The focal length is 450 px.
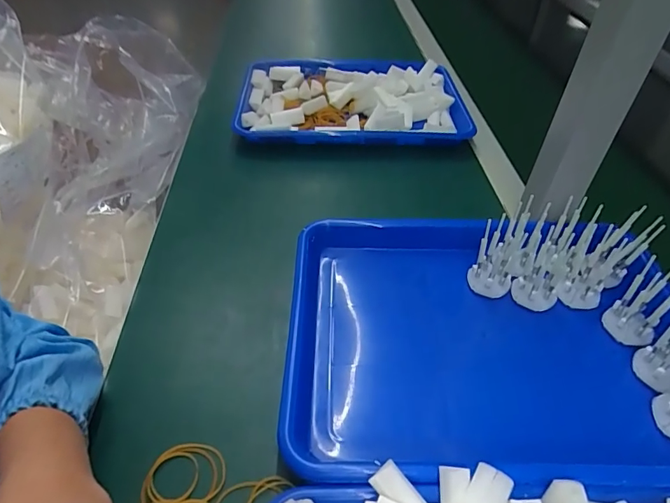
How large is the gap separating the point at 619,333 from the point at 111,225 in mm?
631

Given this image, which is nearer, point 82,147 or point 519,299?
point 519,299

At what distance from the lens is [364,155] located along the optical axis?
0.602 meters

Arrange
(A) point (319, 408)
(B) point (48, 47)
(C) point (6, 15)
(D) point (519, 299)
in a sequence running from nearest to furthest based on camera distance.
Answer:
(A) point (319, 408) → (D) point (519, 299) → (C) point (6, 15) → (B) point (48, 47)

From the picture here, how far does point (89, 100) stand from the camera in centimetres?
54.1

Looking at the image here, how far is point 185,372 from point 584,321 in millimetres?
352

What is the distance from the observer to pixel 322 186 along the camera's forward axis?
1.841 feet

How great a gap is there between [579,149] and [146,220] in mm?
533

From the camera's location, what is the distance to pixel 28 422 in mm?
256

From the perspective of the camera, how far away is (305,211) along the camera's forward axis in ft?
1.776

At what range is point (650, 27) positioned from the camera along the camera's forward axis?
1.100 feet

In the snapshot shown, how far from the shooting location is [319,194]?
1.821 ft

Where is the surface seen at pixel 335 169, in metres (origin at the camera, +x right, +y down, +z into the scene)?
(0.001, -0.106, 0.578)

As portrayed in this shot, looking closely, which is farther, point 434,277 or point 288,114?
point 288,114

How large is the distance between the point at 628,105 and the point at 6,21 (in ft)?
2.151

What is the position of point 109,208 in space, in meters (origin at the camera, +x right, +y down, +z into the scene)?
(-0.248, -0.047, 0.492)

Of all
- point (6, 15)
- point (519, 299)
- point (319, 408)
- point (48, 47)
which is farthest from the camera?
point (48, 47)

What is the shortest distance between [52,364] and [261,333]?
0.165 metres

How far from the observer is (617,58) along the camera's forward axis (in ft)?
1.176

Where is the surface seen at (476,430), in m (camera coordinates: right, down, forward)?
(0.117, 0.147, 0.368)

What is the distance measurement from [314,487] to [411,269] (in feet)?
0.754

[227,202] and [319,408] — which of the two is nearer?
[319,408]

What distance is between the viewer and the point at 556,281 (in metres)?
0.400
